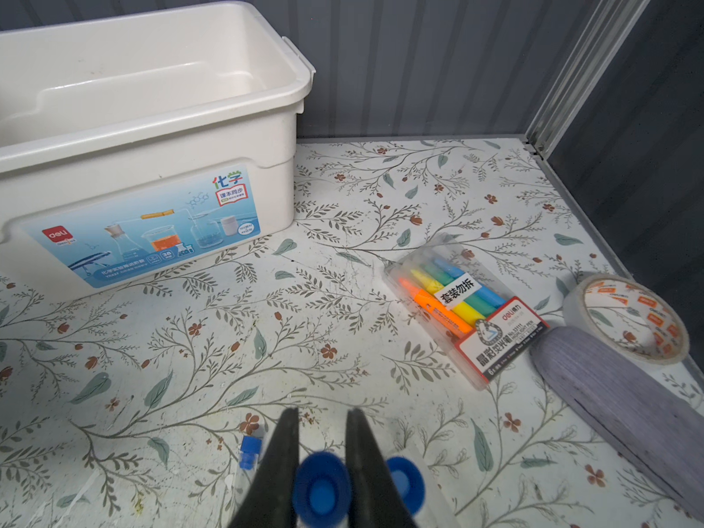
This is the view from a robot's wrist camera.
Please report the distance between the lens and pixel 167,304. In inches, please. Answer in a sentence.

Its depth is about 11.9 in.

Is pixel 317,225 more in the foreground than pixel 568,138? True or false?

true

What distance is pixel 548,237 from the camera at (inches)? Tell me briefly.

Around 15.6 in.

Determine whether pixel 405,146 is positioned at a distance of less than 31 in from the camera. True or false?

true

What's the camera's distance to pixel 379,273 (inches)? Answer in a sentence.

It's about 13.6 in away.

Can you tell how far pixel 352,16 is from the camera (inches)? Answer in a sentence.

It's roughly 15.6 in from the lens.

